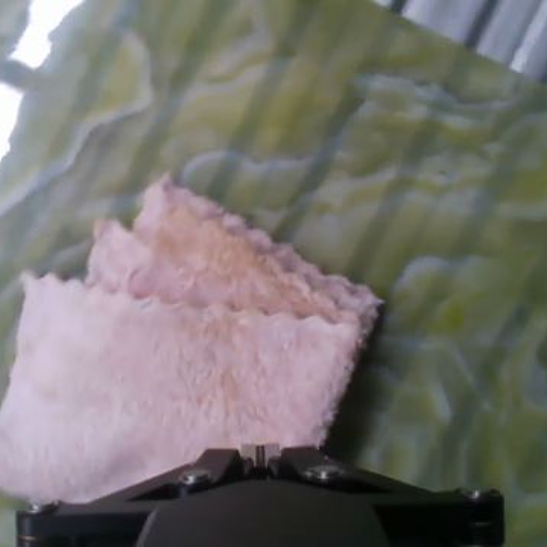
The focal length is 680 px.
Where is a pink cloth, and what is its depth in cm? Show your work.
Location: (186, 354)
Edge pixels: (23, 308), (326, 434)
Span in the image = √((326 - 23)² + (434 - 308)²) = 328 px
True span ≈ 16.4 cm
Distance = focal length · true span / span in the image = 680 · 16.4 / 328 = 34.0 cm
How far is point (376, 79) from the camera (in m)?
0.336
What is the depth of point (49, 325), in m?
0.338
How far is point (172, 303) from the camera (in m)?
0.322
